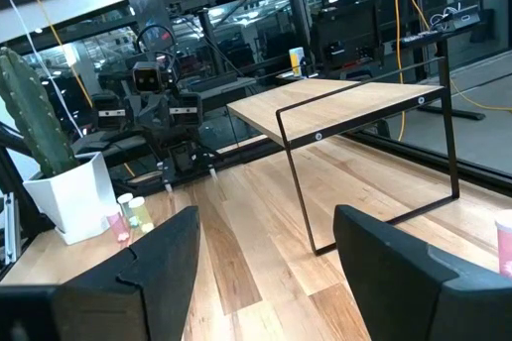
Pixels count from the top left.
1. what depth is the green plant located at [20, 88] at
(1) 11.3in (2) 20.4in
(2) 20.4in
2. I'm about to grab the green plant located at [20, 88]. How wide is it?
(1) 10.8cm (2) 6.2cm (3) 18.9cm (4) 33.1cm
(2) 6.2cm
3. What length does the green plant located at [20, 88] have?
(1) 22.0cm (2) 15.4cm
(1) 22.0cm
